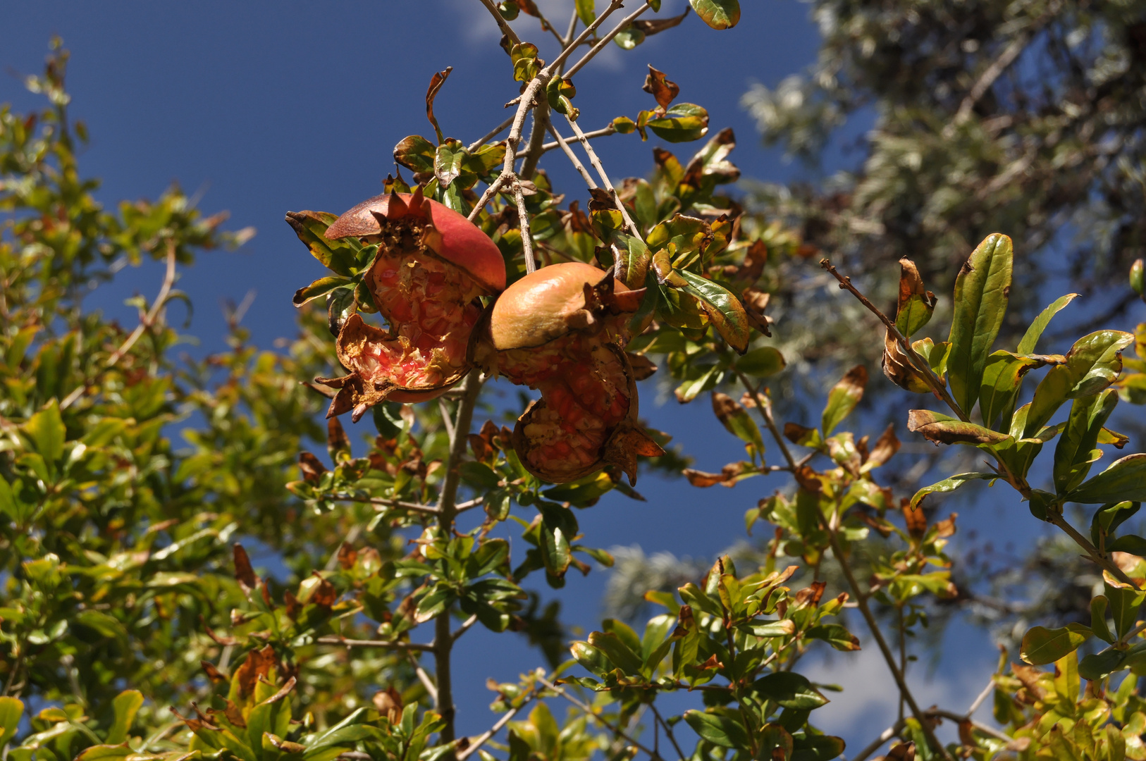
wondering how long the cluster of fruit near x=492, y=337 is
Answer in centimeters. Digits only. Answer: 16.7
With the gripper opened to 3 centimetres, will the shaded leaf near x=979, y=316 fit between the fingers? (Y/N) Answer: Y
What would you say the width of the pomegranate fruit near x=411, y=300 is, in centimeters? Digits only. Answer: 7.0
What's the as-the-crow-flies distance from the cluster of fruit near x=492, y=337 to the pomegranate fruit near x=411, y=300, in centimeters? Digits only. Answer: 5.1
Quick check: width of the bare branch near x=604, y=177, in centimeters? Digits only. Answer: 0.3
How long is the shaded leaf near x=979, y=316 please, in centimeters? Digits only. Answer: 7.2
